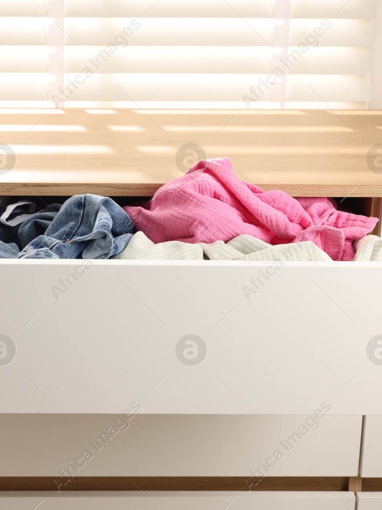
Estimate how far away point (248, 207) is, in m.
1.003
